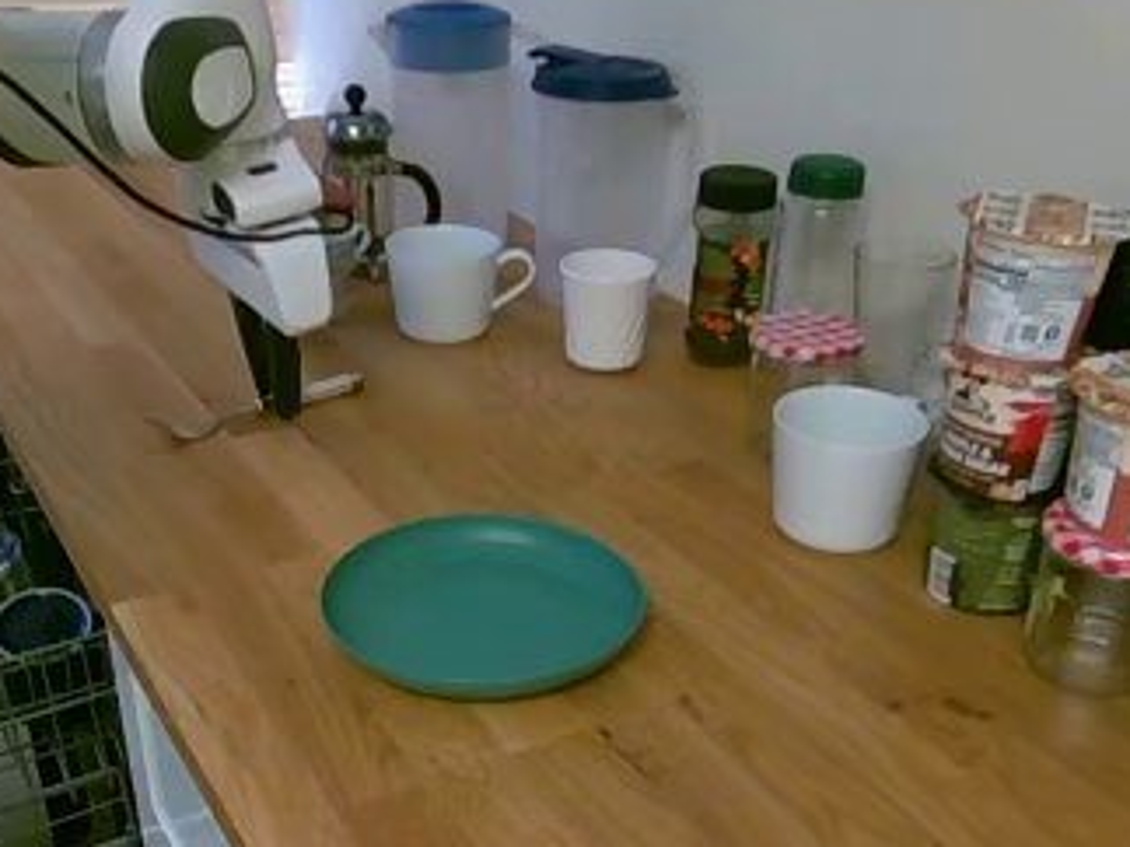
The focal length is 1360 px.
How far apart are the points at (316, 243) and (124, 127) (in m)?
0.15
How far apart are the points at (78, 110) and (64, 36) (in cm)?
4.5
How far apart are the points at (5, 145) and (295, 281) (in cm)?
20.5
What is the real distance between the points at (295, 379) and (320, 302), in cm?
11.0
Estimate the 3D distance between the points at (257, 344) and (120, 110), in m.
0.27
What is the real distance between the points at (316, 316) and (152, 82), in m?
0.20
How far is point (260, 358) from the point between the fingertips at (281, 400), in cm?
3.7
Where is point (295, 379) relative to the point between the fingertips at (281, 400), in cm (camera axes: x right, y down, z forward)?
1.6, -1.0, -3.8
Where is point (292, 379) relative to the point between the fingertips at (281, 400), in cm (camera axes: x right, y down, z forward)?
1.4, -1.0, -3.9
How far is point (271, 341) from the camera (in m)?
1.02
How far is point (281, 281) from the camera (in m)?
0.94
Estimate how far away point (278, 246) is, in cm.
93.2
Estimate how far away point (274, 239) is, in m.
0.93
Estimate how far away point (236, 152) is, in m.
0.94
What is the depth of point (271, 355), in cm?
103.7
